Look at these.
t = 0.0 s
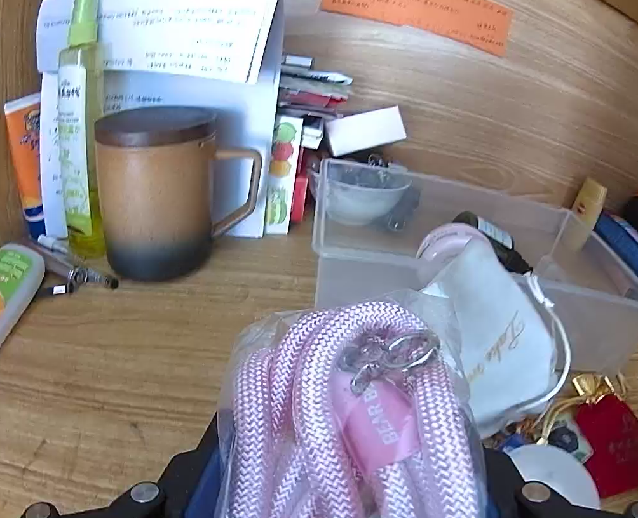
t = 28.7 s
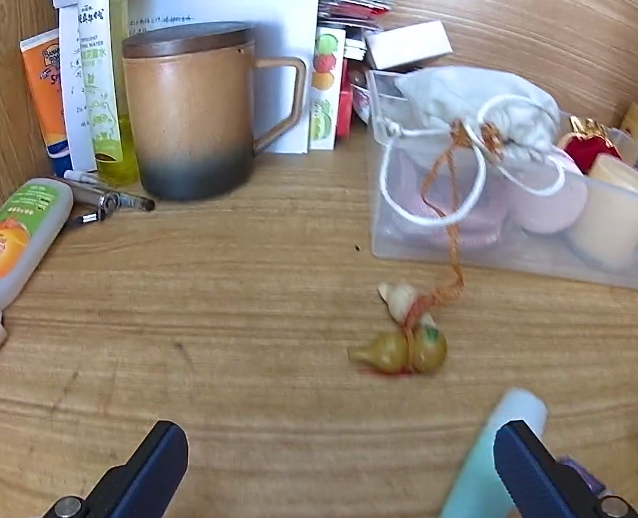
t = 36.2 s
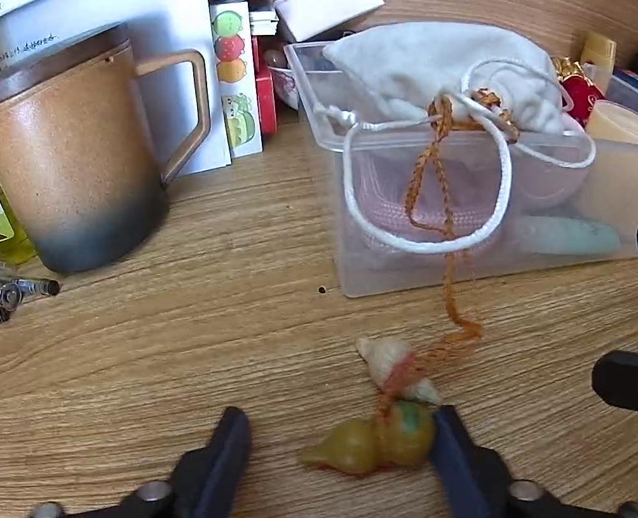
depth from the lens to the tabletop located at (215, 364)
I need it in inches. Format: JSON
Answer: {"result_in": 5.5}
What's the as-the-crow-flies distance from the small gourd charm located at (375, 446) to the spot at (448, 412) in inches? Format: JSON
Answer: {"result_in": 0.9}
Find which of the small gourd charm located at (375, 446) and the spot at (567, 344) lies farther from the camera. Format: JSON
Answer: {"result": "spot at (567, 344)"}
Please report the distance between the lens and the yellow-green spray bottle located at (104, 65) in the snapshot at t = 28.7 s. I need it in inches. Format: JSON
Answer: {"result_in": 8.6}
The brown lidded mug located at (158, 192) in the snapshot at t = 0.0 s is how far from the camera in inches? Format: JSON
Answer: {"result_in": 9.2}
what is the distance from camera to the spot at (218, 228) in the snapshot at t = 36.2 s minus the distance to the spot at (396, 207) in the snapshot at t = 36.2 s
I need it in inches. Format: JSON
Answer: {"result_in": 2.9}
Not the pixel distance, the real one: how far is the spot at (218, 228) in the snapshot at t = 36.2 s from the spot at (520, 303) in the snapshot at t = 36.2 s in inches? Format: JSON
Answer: {"result_in": 6.0}
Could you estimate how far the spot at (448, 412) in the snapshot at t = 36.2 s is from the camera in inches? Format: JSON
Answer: {"result_in": 4.1}
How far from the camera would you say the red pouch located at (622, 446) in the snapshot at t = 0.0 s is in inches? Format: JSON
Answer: {"result_in": 6.6}
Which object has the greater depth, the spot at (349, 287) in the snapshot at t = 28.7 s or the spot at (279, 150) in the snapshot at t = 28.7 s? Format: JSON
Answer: {"result": "spot at (279, 150) in the snapshot at t = 28.7 s"}
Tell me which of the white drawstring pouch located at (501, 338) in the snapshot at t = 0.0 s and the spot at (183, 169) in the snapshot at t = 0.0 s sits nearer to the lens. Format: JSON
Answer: {"result": "white drawstring pouch located at (501, 338) in the snapshot at t = 0.0 s"}
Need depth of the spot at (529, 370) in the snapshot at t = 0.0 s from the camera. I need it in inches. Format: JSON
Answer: {"result_in": 6.6}
